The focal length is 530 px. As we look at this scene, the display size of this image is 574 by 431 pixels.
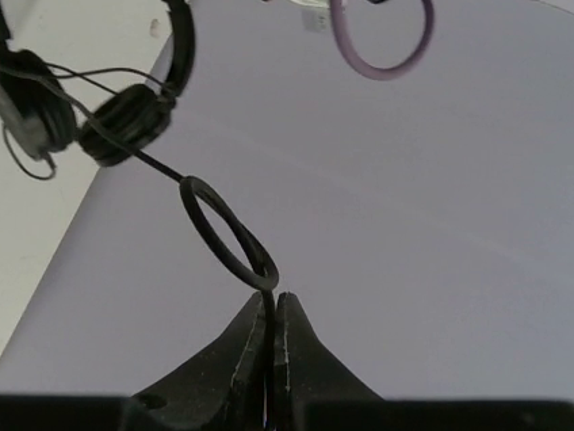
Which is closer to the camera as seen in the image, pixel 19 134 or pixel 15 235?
pixel 19 134

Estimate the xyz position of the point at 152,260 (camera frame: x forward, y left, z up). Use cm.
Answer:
(80.3, 20.3, -6.9)

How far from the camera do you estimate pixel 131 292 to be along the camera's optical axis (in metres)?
0.80

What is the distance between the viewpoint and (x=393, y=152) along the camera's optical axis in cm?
81.5

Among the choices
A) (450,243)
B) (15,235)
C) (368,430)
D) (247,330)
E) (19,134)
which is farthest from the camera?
(450,243)

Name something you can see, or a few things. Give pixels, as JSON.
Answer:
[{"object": "thin black cord", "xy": [155, 163]}]

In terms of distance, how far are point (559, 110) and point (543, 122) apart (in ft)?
0.10

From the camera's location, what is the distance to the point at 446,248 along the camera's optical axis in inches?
30.79

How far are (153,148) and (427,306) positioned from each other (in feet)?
1.58

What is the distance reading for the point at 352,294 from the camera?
0.78 m

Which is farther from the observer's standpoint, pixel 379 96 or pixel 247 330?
pixel 379 96

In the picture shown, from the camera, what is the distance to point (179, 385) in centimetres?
7.9

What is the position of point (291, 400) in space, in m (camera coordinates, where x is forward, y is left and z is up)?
(0.071, -0.001, -0.025)

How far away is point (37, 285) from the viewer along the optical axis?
2.610 feet

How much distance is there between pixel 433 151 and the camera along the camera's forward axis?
0.81 meters

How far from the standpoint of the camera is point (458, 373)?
0.74 meters

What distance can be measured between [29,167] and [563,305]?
0.75 meters

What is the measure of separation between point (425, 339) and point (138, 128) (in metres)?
0.54
